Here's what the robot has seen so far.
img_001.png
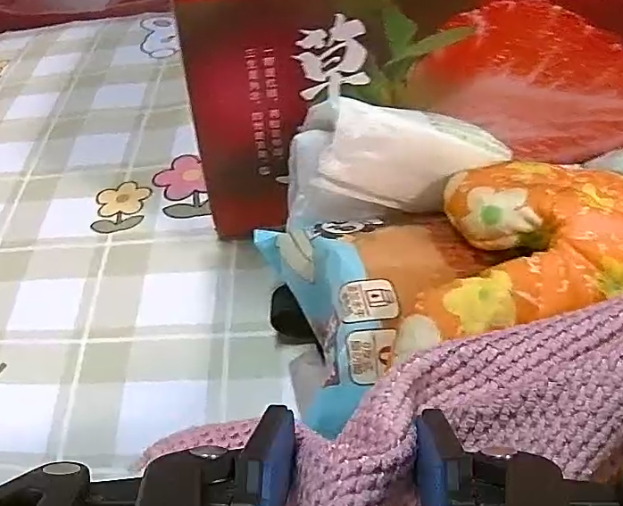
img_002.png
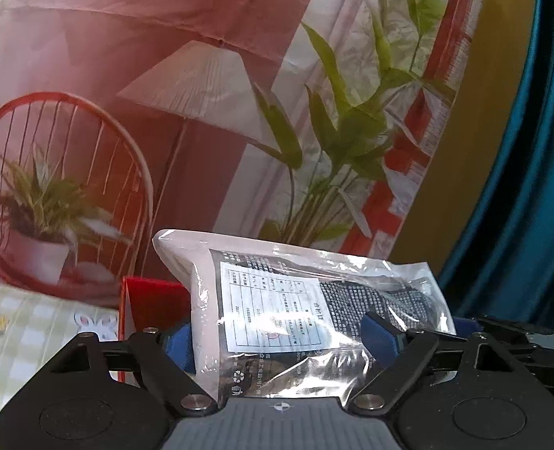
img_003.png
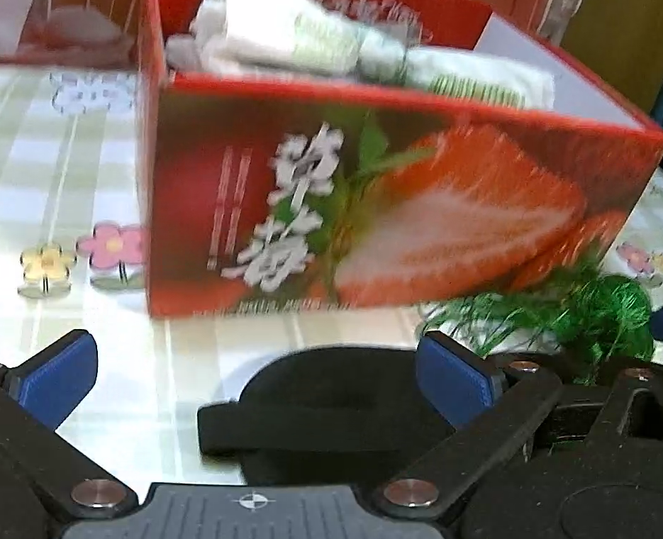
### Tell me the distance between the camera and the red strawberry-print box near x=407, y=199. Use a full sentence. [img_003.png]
By my estimate, the red strawberry-print box near x=407, y=199 is 23.1 centimetres from the camera.

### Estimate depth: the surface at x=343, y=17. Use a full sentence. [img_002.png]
The z-distance from the camera to the surface at x=343, y=17 is 39.1 centimetres.

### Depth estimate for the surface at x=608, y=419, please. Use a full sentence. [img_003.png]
Looking through the camera, the surface at x=608, y=419 is about 8.1 centimetres away.

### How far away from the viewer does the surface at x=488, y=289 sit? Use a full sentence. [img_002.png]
The surface at x=488, y=289 has a depth from the camera of 58.7 centimetres.

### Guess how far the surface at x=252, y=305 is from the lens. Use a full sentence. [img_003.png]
The surface at x=252, y=305 is at a depth of 25.3 centimetres.

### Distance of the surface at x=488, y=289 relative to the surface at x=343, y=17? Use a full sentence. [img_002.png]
distance from the surface at x=343, y=17 to the surface at x=488, y=289 is roughly 68.2 centimetres

